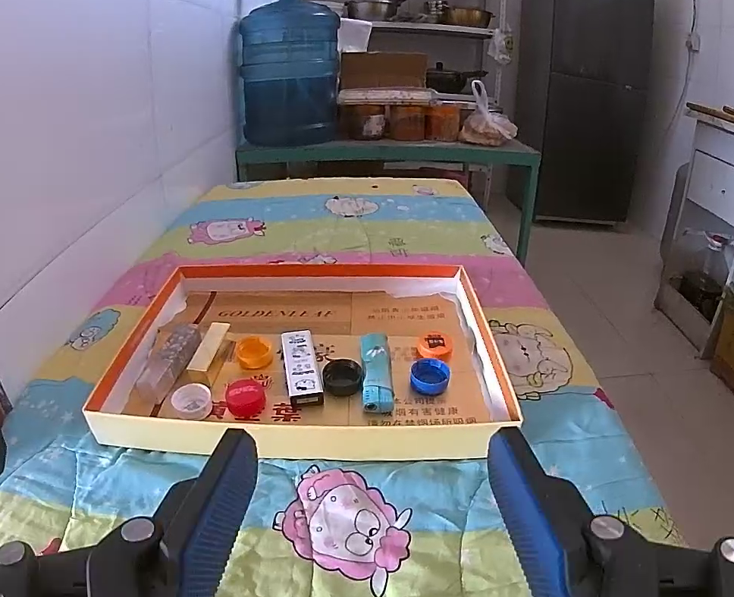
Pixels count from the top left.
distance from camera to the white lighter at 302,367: 35.1 cm
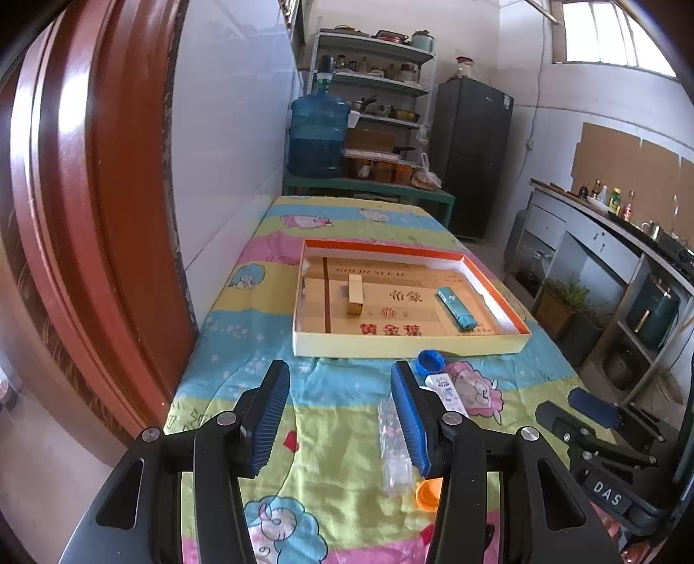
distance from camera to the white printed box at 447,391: 23.4 cm
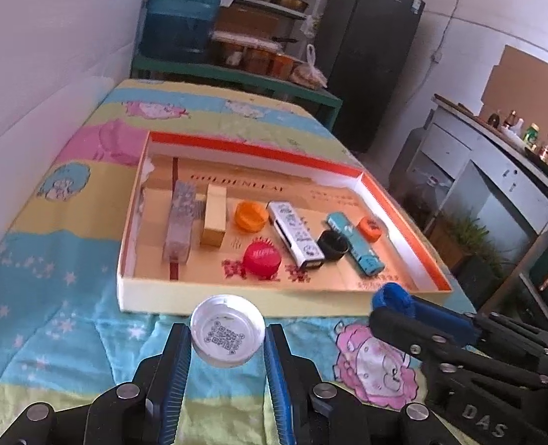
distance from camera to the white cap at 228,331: 11.8 cm
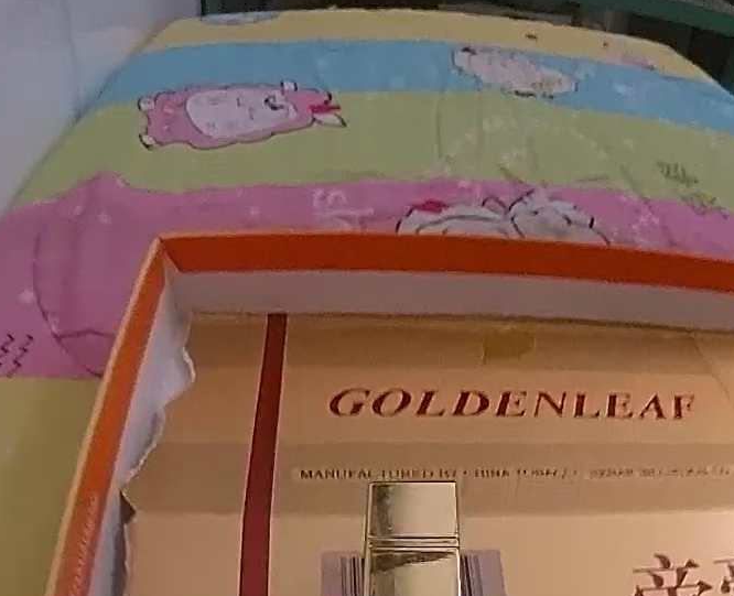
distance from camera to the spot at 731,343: 22.6 cm
